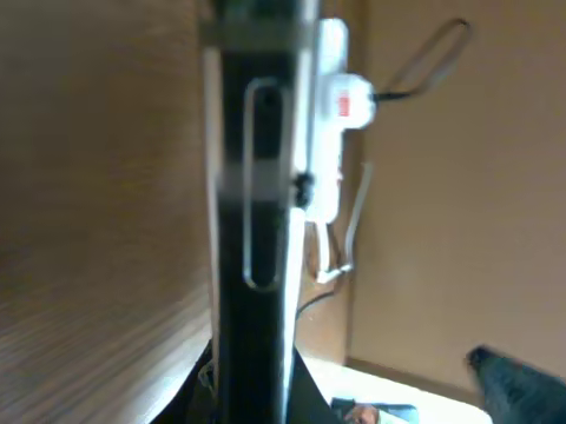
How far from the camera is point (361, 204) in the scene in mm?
751

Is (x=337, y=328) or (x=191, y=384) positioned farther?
(x=337, y=328)

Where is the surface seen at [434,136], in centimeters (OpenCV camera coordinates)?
(27.4, -13.8, 71.2)

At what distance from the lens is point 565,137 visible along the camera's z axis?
2.148 feet

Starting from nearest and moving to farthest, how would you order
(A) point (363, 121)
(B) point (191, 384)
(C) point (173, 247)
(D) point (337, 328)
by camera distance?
(B) point (191, 384) → (C) point (173, 247) → (A) point (363, 121) → (D) point (337, 328)

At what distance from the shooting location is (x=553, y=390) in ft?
0.846

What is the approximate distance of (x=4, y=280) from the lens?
11.8 centimetres

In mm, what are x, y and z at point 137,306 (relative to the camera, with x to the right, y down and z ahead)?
(-70, 46, 179)

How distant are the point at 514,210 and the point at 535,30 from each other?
29.9 centimetres

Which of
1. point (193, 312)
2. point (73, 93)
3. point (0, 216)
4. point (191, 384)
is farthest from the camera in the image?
point (193, 312)

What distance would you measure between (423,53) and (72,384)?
738 millimetres

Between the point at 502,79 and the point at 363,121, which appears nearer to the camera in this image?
the point at 363,121

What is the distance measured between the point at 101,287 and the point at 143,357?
0.049 metres

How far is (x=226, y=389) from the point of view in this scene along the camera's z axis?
2.49 inches

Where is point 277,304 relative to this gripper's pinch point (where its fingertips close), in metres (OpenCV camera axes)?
(0.006, -0.019, -0.034)

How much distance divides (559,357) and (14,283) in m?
0.850

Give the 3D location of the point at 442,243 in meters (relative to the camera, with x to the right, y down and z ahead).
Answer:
(0.297, 0.059, 0.733)

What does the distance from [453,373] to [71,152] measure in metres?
0.820

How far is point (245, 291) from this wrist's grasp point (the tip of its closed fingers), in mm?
42

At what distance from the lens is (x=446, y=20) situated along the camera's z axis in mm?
686

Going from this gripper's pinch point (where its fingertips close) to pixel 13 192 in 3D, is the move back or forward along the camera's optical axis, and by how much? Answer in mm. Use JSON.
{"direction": "forward", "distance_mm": 25}

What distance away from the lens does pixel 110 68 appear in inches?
6.05

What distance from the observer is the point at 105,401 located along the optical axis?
0.164m

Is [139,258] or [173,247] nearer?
[139,258]

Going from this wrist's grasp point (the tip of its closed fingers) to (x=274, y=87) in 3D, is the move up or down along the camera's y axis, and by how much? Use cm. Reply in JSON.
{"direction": "up", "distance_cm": 5.1}

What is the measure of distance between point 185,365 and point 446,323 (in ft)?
2.162

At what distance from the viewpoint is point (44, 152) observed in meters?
0.129
